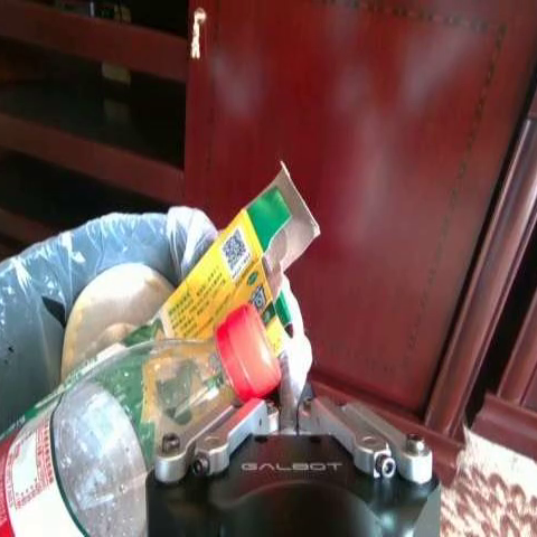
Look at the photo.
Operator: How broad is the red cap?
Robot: approximately 2.0 cm
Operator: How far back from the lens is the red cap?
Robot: approximately 15.2 cm
